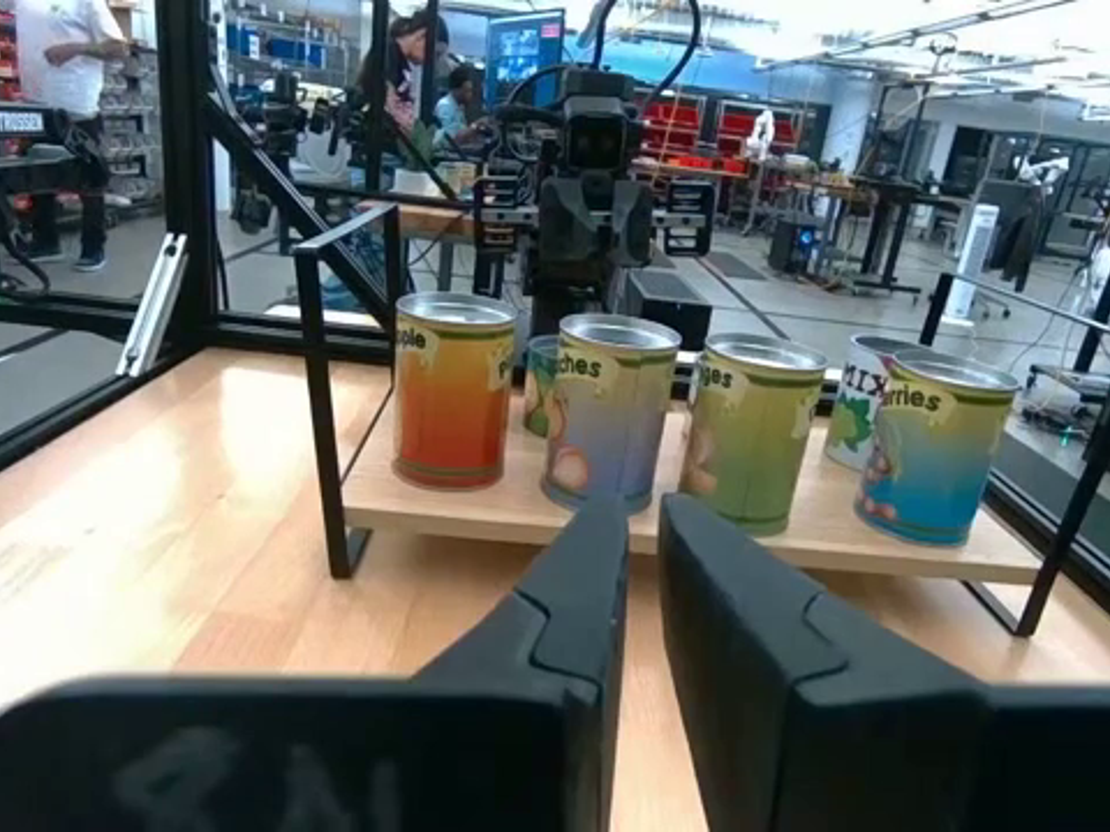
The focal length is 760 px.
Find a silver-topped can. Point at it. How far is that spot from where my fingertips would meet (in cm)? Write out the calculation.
Where the fingertips would meet: pixel (644, 546), depth ≈ 10.9 cm
Silver-topped can: pixel (618, 350), depth ≈ 39.4 cm
Ahead = object depth - fingertip depth = 39.4 - 10.9 = 28.5 cm
Right of the fingertips ≈ 1.4 cm
Down from the fingertips ≈ -5.3 cm
Straight-line distance = sqrt(ahead^2 + right^2 + down^2) = sqrt(28.5^2 + 1.4^2 + (-5.3)^2) = 29.0 cm
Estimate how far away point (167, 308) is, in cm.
68.4
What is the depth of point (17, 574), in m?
0.384
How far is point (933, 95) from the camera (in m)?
3.942
